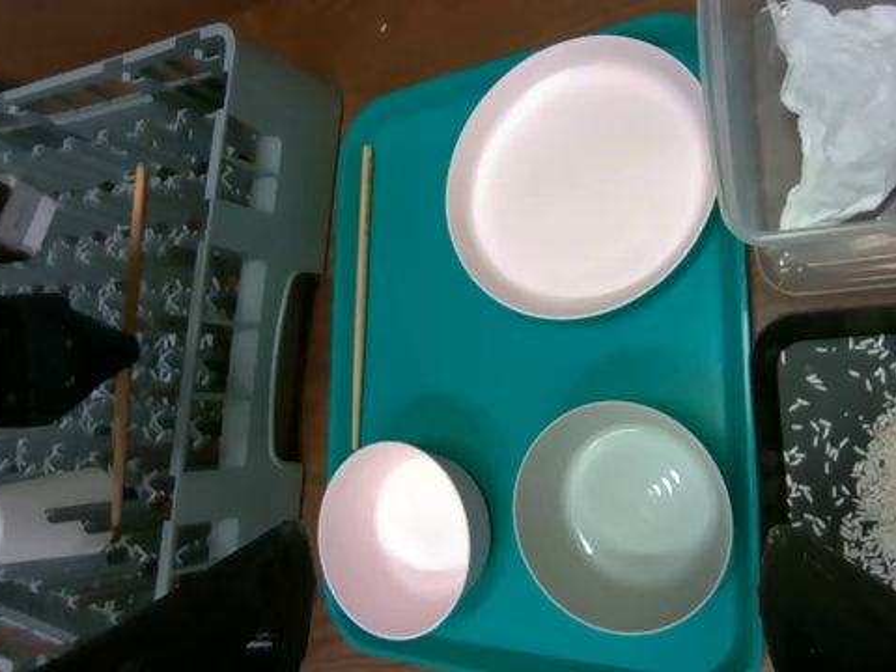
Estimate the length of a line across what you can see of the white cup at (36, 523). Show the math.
Actual size ≈ 6.4 cm
Edge pixels: (29, 480), (42, 560)
Size in the image = √((42 − 29)² + (560 − 480)²) = 81 px
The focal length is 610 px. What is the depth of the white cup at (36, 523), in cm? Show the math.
Depth = focal length × actual size / size in the image = 610 × 6.4 / 81 = 48.2 cm
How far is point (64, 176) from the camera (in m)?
0.64
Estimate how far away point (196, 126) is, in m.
0.54
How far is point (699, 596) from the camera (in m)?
0.32
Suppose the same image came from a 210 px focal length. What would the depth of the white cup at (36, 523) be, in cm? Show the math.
Depth = focal length × actual size / size in the image = 210 × 6.4 / 81 = 16.6 cm
